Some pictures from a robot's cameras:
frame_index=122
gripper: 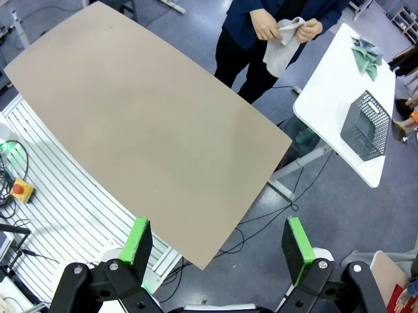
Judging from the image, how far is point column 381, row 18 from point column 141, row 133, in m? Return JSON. {"value_m": 6.26}
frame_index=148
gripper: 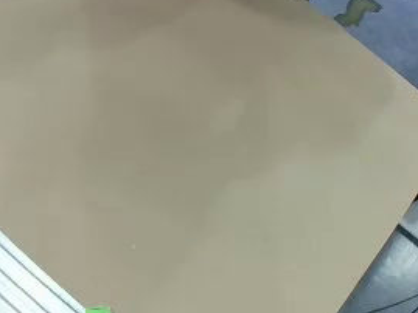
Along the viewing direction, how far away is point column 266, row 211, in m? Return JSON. {"value_m": 0.78}
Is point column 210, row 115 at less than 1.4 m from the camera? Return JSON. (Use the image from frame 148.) {"value": true}
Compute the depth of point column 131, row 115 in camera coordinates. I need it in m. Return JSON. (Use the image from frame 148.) {"value_m": 0.80}
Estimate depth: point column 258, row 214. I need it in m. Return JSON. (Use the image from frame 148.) {"value_m": 0.78}
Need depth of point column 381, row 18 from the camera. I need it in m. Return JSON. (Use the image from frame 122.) {"value_m": 3.82}
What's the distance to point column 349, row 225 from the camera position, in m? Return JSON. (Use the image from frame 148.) {"value_m": 0.79}
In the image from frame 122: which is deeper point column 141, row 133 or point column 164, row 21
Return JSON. {"value": "point column 164, row 21"}
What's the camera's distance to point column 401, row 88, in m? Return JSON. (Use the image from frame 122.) {"value_m": 2.90}
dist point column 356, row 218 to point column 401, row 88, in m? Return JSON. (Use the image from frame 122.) {"value_m": 2.71}
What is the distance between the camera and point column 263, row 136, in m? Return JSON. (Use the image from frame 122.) {"value_m": 0.88}
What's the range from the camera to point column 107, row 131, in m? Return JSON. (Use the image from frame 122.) {"value_m": 0.75}
